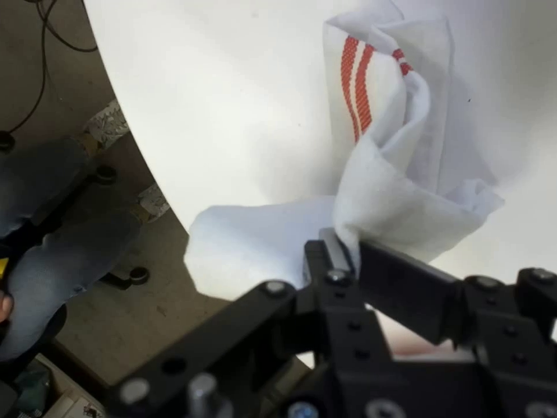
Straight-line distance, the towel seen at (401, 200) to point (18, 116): 61.3 inches.
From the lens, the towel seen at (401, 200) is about 6.1 inches away.
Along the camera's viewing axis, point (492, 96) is 9.8 inches out.
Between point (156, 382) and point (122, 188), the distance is 56.1 inches.
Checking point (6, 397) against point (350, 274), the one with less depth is point (350, 274).
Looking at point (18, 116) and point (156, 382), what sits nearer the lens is point (156, 382).
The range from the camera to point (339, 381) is 3.2 inches.
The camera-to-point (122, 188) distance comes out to 55.7 inches.
